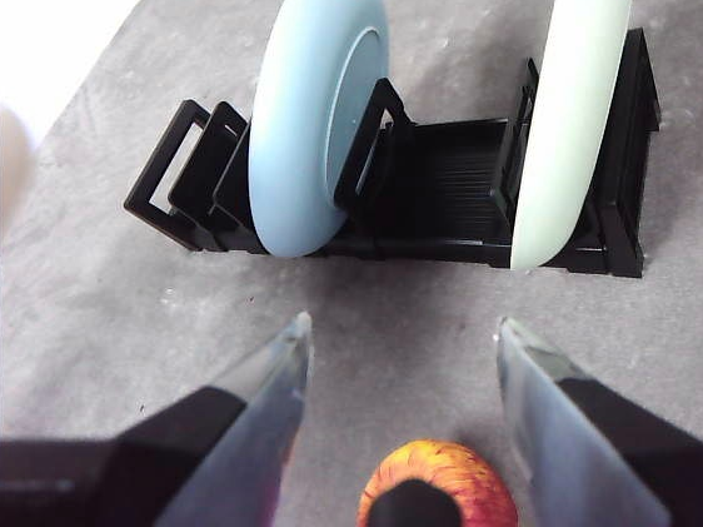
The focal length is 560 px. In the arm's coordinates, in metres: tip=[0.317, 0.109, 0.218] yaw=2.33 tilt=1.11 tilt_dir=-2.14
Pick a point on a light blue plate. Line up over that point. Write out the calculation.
Light blue plate: at (327, 54)
Spot straight below the gripper: (576, 518)
Gap right in the picture ≈ -0.062 m
Gap up in the picture ≈ 0.194 m
Picture right, in the arm's axes = (cos(yaw), sin(yaw)) = (cos(2.33), sin(2.33)) = (-0.688, 0.725)
Picture up, in the arm's axes = (-sin(yaw), cos(yaw)) = (-0.725, -0.688)
Move = gap right × picture right + gap up × picture up = -0.062 × (-0.688, 0.725) + 0.194 × (-0.725, -0.688) = (-0.098, -0.178) m
Goal = tip + move = (0.317, 0.109) + (-0.098, -0.178) = (0.219, -0.069) m
Distance to move = √((-0.098)² + (-0.178)²) = 0.203 m
Lined up before the move (within 0.02 m)? 0.203 ≥ 0.02, so no
